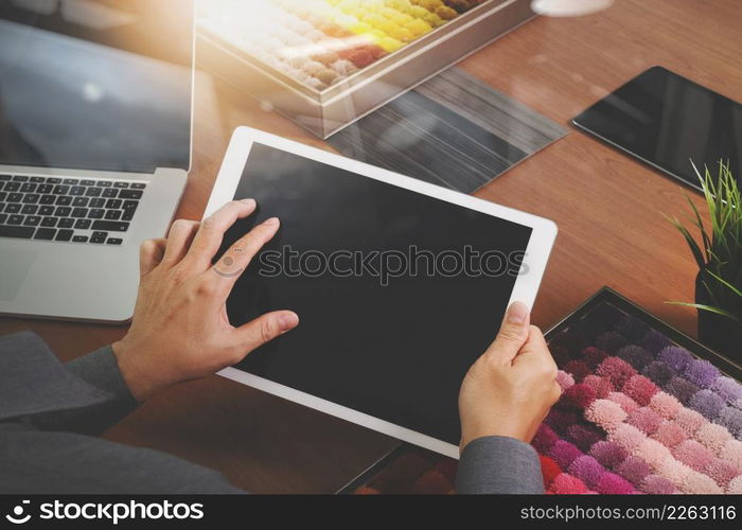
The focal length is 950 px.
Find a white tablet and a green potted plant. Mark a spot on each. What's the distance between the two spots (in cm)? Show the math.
White tablet: pixel (373, 283), depth: about 89.5 cm
Green potted plant: pixel (717, 262), depth: about 87.2 cm
Gap across the image: about 31.4 cm
Depth gap = 89.5 - 87.2 = 2.3 cm
Total distance = sqrt(gap across the image^2 + depth gap^2) = sqrt(31.4^2 + 2.3^2) = 31.5 cm
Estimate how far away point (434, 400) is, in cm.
85.7
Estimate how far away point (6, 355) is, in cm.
84.7
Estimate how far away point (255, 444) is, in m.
0.895
